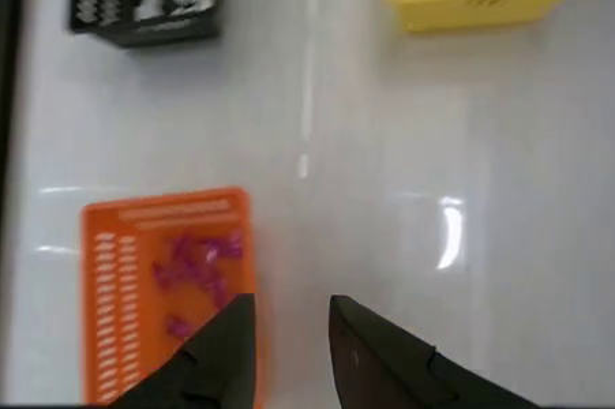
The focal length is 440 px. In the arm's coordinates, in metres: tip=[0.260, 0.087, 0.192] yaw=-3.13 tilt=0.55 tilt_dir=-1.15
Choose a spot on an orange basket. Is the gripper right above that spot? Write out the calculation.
Orange basket: pixel (132, 226)
Going straight down, the gripper lands at: (338, 308)
Error right in the image ≈ -0.143 m
Error up in the image ≈ 0.059 m
Image right, in the arm's axes = (cos(yaw), sin(yaw)) = (cos(-3.13), sin(-3.13)) = (-1.000, -0.012)
Image up, in the arm's axes = (-sin(yaw), cos(yaw)) = (0.012, -1.000)
Move = error right × image right + error up × image up = -0.143 × (-1.000, -0.012) + 0.059 × (0.012, -1.000) = (0.144, -0.057) m
Goal = tip + move = (0.260, 0.087) + (0.144, -0.057) = (0.404, 0.030) m
Distance to move = √(0.144² + (-0.057)²) = 0.155 m
Lined up (within 0.02 m)? 0.155 ≥ 0.02, so no
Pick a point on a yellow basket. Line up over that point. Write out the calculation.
Yellow basket: pixel (435, 8)
Going straight down, the gripper lands at: (338, 308)
Error right in the image ≈ 0.066 m
Error up in the image ≈ 0.179 m
Image right, in the arm's axes = (cos(yaw), sin(yaw)) = (cos(-3.13), sin(-3.13)) = (-1.000, -0.012)
Image up, in the arm's axes = (-sin(yaw), cos(yaw)) = (0.012, -1.000)
Move = error right × image right + error up × image up = 0.066 × (-1.000, -0.012) + 0.179 × (0.012, -1.000) = (-0.064, -0.180) m
Goal = tip + move = (0.260, 0.087) + (-0.064, -0.180) = (0.196, -0.093) m
Distance to move = √((-0.064)² + (-0.180)²) = 0.191 m
Lined up before moving (within 0.02 m)? 0.191 ≥ 0.02, so no
